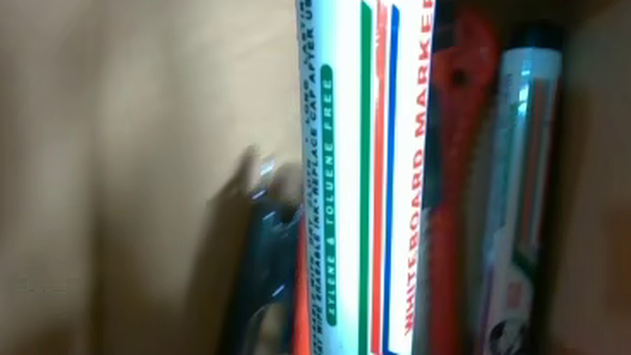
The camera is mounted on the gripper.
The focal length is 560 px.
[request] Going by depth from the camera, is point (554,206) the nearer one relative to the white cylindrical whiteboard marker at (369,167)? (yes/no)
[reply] no
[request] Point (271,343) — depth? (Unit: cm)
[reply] ~16.0 centimetres
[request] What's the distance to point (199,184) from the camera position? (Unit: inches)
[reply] ~6.4 inches
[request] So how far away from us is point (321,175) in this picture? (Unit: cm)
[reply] ~6.7 centimetres
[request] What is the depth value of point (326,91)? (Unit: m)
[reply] ~0.063 metres
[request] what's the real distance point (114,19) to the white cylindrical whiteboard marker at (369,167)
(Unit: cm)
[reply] ~12.5 centimetres
